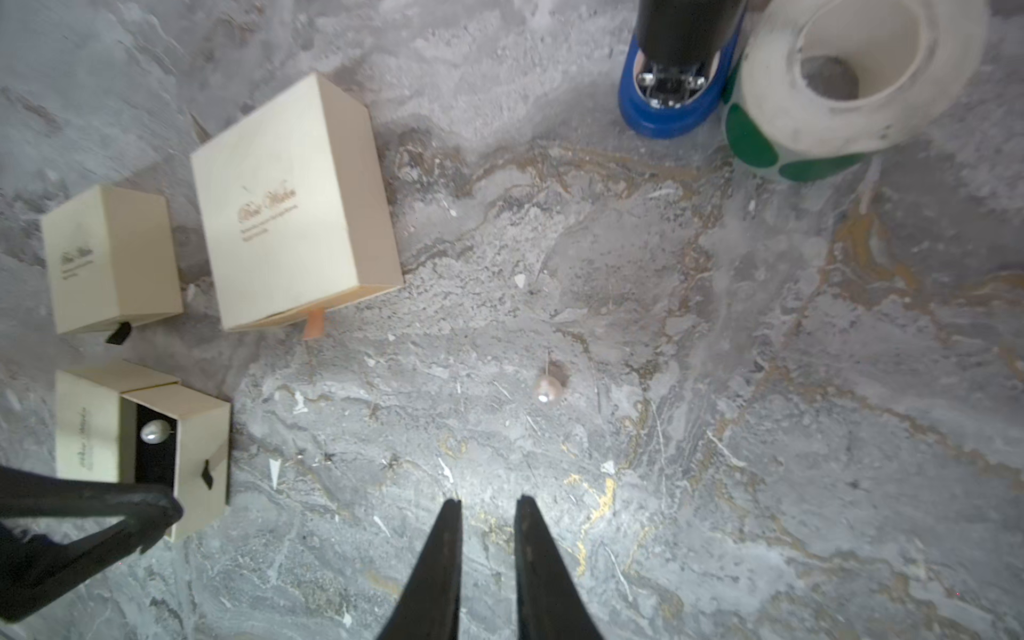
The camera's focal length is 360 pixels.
> Does the large closed beige box at (294, 204) measure less than 20 cm from side to side? (Y/N)
Y
> I want to know how far the blue stapler at (665, 105) is from the small beige drawer-style jewelry box at (201, 438).
roughly 30.3 cm
> hey which is further back, the small beige drawer-style jewelry box at (201, 438) or the blue stapler
The small beige drawer-style jewelry box, it's more distant.
